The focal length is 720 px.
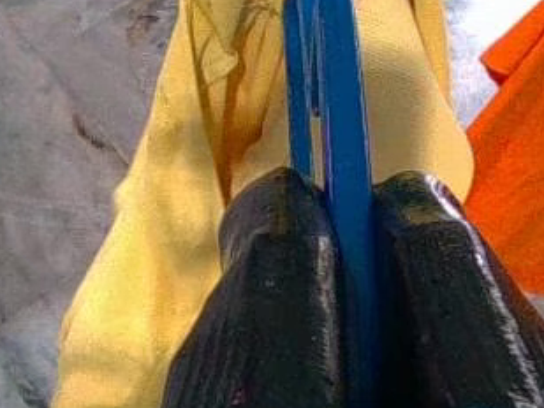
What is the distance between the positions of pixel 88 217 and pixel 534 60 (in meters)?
0.604

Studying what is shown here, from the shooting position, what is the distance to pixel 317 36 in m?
0.099

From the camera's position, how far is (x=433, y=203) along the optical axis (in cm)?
8.0

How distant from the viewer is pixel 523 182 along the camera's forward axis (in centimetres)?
78.6

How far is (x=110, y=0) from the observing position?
4.069 feet

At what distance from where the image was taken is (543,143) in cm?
74.5

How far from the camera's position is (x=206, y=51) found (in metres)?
0.155

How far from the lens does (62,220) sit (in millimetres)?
959

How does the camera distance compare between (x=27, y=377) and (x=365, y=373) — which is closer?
(x=365, y=373)

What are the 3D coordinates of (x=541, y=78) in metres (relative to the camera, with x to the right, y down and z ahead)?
(0.263, -0.123, 0.679)

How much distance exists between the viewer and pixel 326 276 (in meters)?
0.069

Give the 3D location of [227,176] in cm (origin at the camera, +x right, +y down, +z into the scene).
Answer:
(-1.0, -0.7, 17.0)

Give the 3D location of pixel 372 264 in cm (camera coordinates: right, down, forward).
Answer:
(1.1, 0.7, 7.8)

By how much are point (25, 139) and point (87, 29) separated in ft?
0.859

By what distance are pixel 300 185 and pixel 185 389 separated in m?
0.031

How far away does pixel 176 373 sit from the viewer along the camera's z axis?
6.5cm

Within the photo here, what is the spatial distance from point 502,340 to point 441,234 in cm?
1.4

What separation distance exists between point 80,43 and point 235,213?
3.773 ft

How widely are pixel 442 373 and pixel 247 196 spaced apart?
0.036 metres

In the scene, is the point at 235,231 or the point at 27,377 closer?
the point at 235,231
